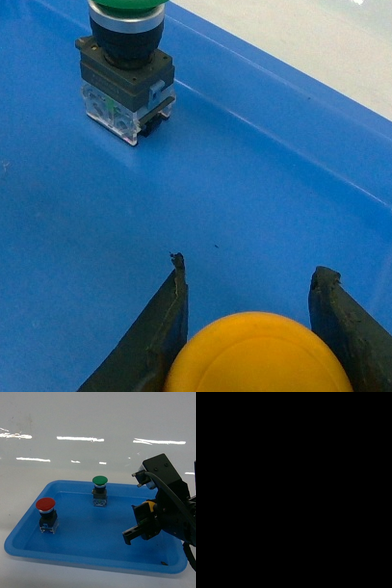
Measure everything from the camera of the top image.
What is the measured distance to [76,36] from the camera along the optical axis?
0.755 feet

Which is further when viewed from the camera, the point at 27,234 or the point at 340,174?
the point at 340,174

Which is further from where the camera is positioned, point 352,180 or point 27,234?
point 352,180

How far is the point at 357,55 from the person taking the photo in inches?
10.72

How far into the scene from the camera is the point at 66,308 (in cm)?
14.4

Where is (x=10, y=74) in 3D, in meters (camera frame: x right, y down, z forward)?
(-0.098, -0.064, 0.207)

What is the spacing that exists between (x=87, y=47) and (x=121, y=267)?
93 mm

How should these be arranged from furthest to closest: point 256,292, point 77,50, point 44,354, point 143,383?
point 77,50 → point 256,292 → point 44,354 → point 143,383

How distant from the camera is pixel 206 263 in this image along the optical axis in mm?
162

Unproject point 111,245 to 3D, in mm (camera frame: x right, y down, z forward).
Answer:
(-35, 20, 160)

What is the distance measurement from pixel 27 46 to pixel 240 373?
8.59 inches

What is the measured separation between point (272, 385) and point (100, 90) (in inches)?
5.73

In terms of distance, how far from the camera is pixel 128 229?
0.542 feet

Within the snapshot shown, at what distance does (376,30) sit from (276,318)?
0.975 feet

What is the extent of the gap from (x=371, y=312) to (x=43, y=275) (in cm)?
13.3

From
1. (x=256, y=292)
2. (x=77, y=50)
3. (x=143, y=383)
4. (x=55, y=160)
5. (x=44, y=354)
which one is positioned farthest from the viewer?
(x=77, y=50)

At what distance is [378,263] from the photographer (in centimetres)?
17.3

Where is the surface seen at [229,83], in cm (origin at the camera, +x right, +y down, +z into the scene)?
(1.8, -6.0, 20.4)

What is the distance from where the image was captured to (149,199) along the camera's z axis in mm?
175

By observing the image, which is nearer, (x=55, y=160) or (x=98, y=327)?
(x=98, y=327)

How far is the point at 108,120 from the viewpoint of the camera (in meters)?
0.186

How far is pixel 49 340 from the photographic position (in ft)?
0.448

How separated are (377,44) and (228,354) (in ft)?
0.952
